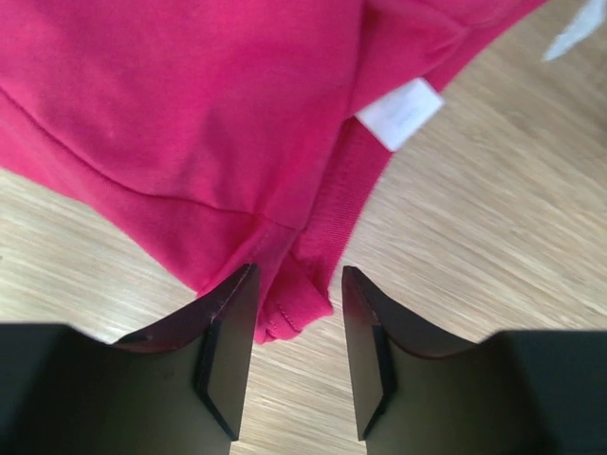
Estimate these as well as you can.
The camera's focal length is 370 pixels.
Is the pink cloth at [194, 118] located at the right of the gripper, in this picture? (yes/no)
No
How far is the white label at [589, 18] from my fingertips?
14.9 cm, roughly.
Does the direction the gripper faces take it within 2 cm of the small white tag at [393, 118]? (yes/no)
No
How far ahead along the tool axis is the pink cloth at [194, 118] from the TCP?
The pink cloth at [194, 118] is 4.2 cm ahead.
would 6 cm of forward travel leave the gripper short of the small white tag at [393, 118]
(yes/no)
No
